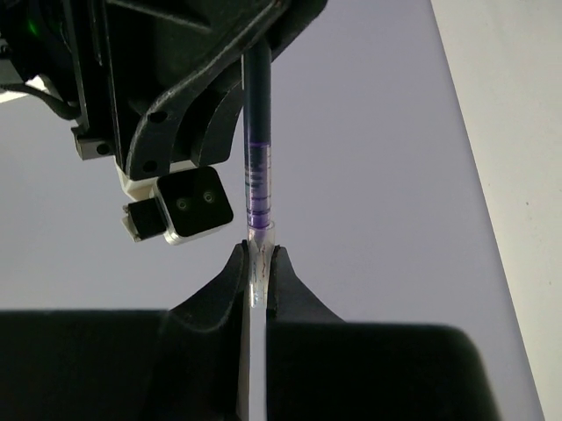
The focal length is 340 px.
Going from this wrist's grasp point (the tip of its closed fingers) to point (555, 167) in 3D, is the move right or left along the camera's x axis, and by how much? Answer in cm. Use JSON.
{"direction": "right", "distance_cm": 29.9}

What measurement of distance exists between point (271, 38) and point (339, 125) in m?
0.602

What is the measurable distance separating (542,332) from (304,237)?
0.388m

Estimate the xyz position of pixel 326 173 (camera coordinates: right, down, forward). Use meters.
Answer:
(0.091, -0.077, 0.674)

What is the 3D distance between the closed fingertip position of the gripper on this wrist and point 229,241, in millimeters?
485

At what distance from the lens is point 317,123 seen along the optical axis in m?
0.697

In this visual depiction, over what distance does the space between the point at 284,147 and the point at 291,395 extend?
2.271ft

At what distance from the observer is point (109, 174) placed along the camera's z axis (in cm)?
70.9

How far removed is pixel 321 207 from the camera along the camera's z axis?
2.180 ft

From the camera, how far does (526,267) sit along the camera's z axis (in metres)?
0.477

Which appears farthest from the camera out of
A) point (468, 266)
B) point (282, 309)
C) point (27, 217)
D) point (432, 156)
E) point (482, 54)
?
point (27, 217)

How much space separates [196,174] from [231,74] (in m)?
0.091

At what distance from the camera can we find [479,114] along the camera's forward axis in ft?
1.765

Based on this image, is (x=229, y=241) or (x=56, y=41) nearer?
(x=56, y=41)

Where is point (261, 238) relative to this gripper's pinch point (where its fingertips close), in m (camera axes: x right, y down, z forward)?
(-0.001, -0.008, -0.012)

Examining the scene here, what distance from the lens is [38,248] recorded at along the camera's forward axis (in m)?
0.724

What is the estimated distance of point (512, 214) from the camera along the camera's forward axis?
0.489m

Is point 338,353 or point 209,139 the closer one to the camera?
point 338,353

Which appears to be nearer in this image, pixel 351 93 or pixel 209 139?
pixel 209 139

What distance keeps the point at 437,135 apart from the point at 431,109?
0.054 meters

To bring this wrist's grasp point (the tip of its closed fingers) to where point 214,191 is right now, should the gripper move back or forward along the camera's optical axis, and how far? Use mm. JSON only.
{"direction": "forward", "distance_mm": 71}

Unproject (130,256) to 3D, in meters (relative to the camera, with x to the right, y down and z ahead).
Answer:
(-0.292, 0.086, 0.668)

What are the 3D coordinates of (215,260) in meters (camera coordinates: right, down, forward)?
(-0.116, 0.087, 0.623)

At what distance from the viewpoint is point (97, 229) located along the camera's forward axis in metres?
0.696

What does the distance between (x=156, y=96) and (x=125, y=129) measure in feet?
0.080

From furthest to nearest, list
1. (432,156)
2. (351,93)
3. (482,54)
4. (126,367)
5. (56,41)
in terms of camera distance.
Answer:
(351,93) > (432,156) > (482,54) > (56,41) > (126,367)

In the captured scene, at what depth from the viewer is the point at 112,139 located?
0.166 m
